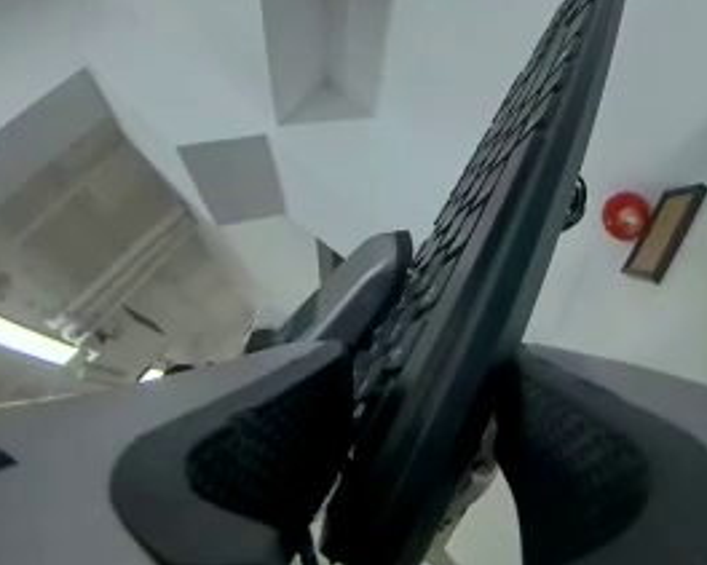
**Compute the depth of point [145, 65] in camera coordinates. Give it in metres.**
0.757 metres

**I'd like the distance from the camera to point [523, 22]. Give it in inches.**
15.5 inches

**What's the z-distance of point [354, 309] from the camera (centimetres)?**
16.8 centimetres

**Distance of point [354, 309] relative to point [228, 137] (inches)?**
28.0 inches

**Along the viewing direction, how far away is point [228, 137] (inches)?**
30.2 inches

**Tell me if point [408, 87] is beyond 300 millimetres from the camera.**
yes

